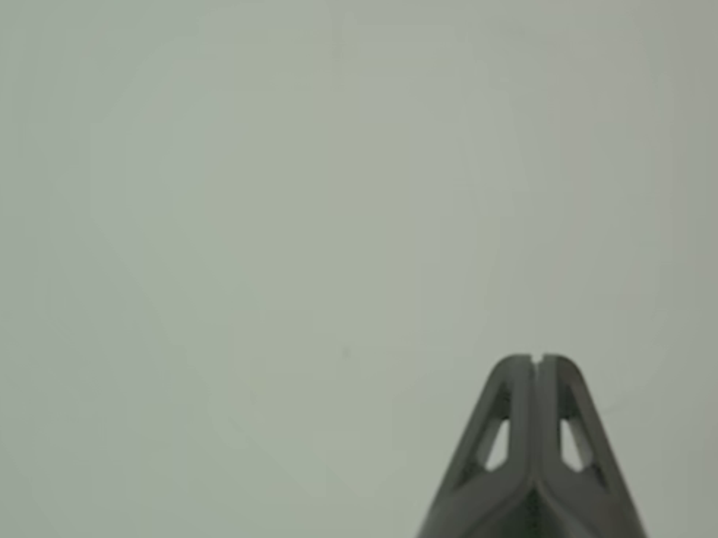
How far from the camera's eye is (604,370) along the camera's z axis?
61.0 cm

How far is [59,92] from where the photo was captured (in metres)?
0.592

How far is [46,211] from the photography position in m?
0.638

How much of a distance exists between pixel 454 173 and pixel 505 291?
0.110 m

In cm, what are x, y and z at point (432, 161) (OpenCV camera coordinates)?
(5.5, -8.2, 56.0)

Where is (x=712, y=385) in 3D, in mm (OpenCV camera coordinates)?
(319, 105, 597)

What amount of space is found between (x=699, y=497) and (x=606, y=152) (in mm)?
381

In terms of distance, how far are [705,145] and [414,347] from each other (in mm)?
298

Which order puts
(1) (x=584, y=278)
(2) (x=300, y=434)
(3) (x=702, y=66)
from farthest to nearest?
(2) (x=300, y=434) > (1) (x=584, y=278) > (3) (x=702, y=66)

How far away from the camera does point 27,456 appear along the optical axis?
763 millimetres

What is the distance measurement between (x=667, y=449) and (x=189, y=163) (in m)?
0.490

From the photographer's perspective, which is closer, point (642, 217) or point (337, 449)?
point (642, 217)

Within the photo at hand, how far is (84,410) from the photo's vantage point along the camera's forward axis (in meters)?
0.726

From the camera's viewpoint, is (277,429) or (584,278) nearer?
(584,278)

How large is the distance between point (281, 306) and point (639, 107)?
1.106 ft

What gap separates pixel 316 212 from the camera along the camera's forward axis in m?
0.597

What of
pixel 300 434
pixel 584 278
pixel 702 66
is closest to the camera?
pixel 702 66

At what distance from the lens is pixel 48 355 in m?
0.703

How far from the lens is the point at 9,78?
594 mm

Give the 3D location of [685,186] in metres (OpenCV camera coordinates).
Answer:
(0.252, -0.068, 0.528)

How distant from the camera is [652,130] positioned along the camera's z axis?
1.690ft

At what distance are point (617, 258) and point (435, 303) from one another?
0.160 meters

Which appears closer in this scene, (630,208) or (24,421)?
(630,208)
